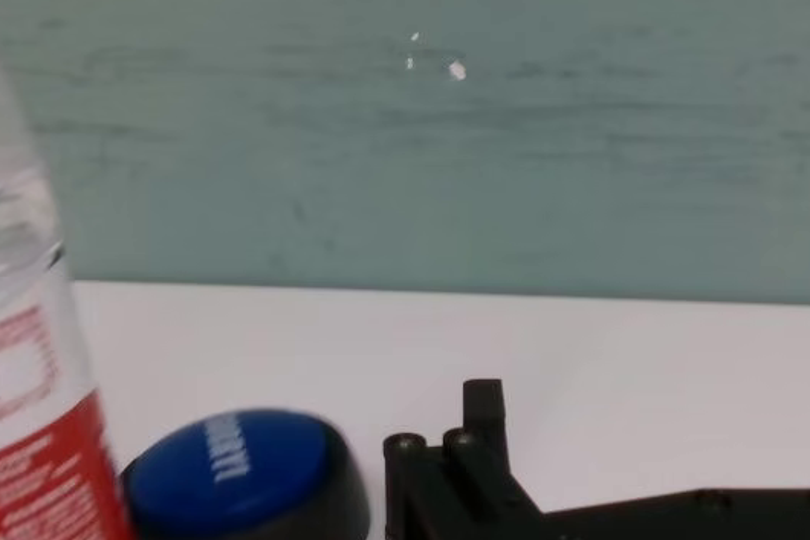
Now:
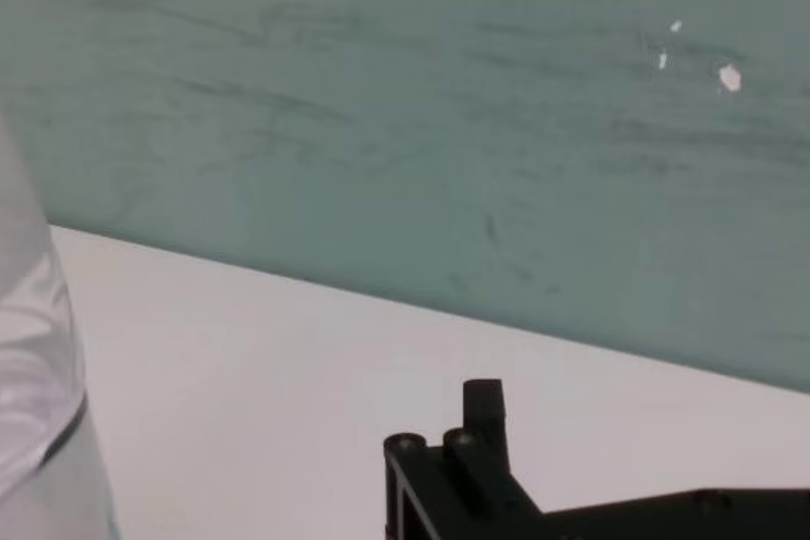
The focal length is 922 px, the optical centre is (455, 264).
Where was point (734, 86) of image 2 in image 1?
[461, 76]
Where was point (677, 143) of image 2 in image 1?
[428, 123]
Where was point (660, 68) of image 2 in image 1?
[409, 68]
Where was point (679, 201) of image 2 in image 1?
[436, 167]
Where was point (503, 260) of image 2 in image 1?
[312, 235]
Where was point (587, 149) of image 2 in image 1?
[364, 136]
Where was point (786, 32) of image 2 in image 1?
[488, 34]
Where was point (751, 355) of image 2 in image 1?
[504, 276]
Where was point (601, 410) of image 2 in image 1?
[398, 329]
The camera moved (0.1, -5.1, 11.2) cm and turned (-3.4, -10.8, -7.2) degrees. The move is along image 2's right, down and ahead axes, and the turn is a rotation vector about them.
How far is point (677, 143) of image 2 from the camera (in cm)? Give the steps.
Match in image 1: (428, 123)
Lens distortion: small
Without the rotation = (428, 123) rotated by (3.4, 10.8, 7.2) degrees = (625, 73)
Parallax in y = 73 − 143 = -70 px
Pixels from centre = 73 − 264 = -191 px
Depth = (focal length × move down − pixels from centre × move ahead) / parallax = (922 × (-5.1) − (-191) × 11.2) / (-70) = (-4702.2 − (-2139.2)) / (-70) = -2563 / (-70) = 36.6 cm
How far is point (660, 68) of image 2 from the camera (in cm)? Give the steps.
Match in image 1: (409, 68)
Lens distortion: small
Without the rotation = (409, 68) rotated by (3.4, 10.8, 7.2) degrees = (613, 14)
Parallax in y = 14 − 68 = -54 px
Pixels from centre = 14 − 264 = -250 px
Depth = (focal length × move down − pixels from centre × move ahead) / parallax = (922 × (-5.1) − (-250) × 11.2) / (-54) = (-4702.2 − (-2800)) / (-54) = -1902.2 / (-54) = 35.2 cm
